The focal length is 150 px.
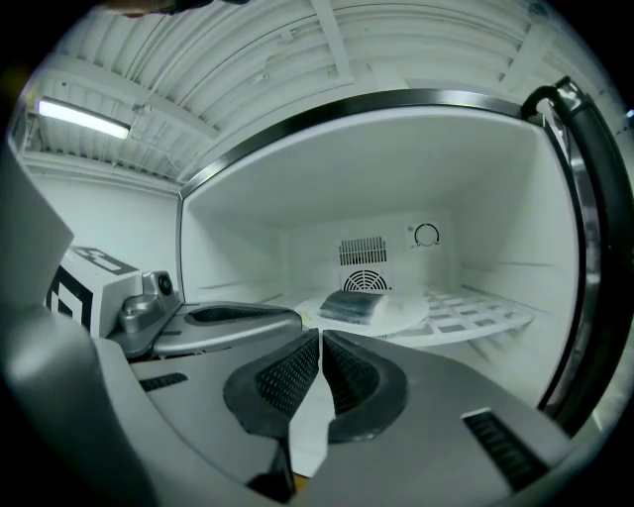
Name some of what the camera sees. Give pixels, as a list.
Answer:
- open fridge [238,248]
- white shelf [484,320]
- fan grille [364,266]
- plate [396,315]

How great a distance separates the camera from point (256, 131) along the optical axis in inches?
68.45

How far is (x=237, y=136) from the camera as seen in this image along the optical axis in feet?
5.721

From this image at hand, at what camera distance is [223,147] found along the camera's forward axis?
1.882 meters
